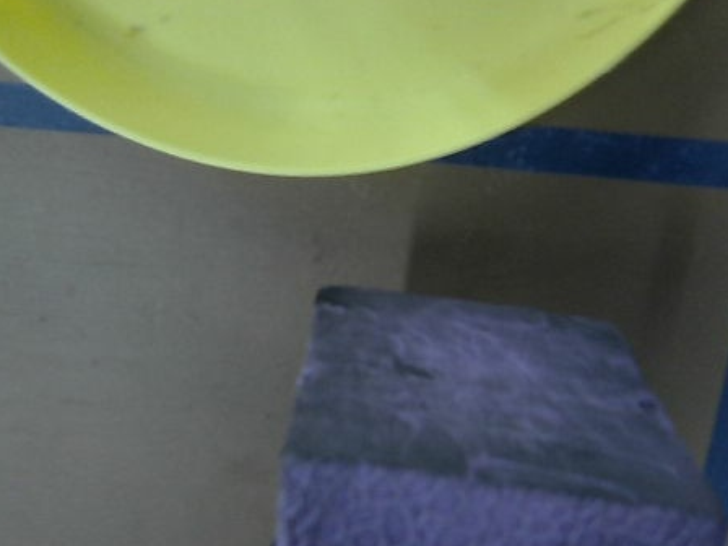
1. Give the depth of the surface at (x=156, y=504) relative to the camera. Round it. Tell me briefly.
22 cm.
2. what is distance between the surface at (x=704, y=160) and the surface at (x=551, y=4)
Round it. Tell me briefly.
Estimated: 5 cm.
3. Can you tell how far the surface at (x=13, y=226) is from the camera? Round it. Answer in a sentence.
I'd estimate 20 cm.
